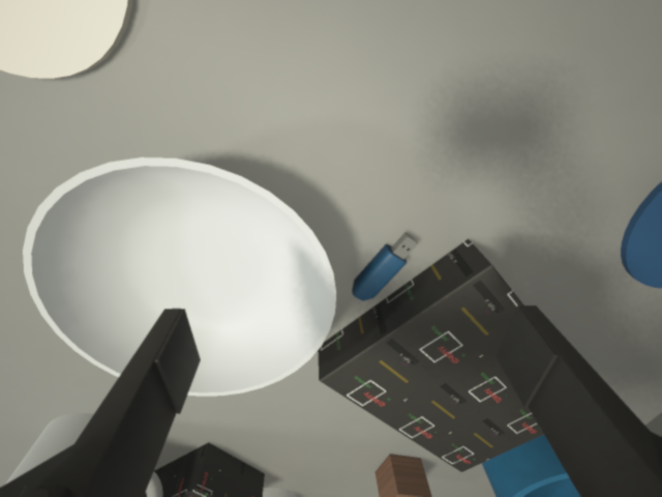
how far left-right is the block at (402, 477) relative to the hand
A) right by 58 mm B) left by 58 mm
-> A) right by 58 mm
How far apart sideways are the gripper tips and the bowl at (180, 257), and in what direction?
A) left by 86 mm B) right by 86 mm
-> A) left by 86 mm
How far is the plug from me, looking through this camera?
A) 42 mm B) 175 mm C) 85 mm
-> B) 175 mm
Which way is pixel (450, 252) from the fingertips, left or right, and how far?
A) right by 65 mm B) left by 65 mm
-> A) right by 65 mm
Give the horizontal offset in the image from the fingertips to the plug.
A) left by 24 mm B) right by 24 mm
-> B) right by 24 mm
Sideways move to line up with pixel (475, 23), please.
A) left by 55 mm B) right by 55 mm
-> B) right by 55 mm
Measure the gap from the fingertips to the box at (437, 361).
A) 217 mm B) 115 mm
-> B) 115 mm
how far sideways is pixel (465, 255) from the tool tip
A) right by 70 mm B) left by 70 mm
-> A) right by 70 mm
